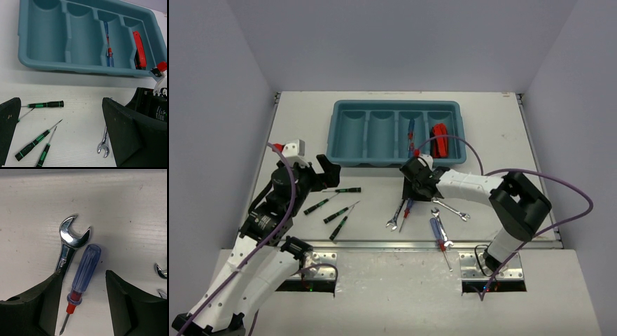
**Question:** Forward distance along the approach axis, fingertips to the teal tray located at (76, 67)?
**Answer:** 0.167 m.

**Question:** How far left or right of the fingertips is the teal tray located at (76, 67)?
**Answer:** 0.030 m to the right.

